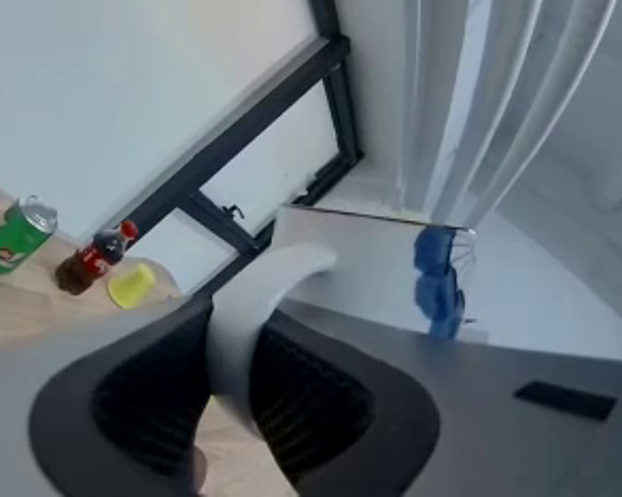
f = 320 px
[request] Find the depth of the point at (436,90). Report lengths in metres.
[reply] Around 1.22 m.
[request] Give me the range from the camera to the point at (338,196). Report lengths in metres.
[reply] Estimated at 1.83 m.
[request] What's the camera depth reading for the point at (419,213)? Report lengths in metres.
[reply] Maybe 2.19 m.
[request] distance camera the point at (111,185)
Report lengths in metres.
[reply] The point at (111,185) sits about 0.90 m away.
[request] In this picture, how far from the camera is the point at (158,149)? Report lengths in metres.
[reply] 0.93 m from the camera.
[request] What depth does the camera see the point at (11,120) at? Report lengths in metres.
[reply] Somewhere near 0.52 m.
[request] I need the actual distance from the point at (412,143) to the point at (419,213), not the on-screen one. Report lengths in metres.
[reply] It comes to 0.72 m.
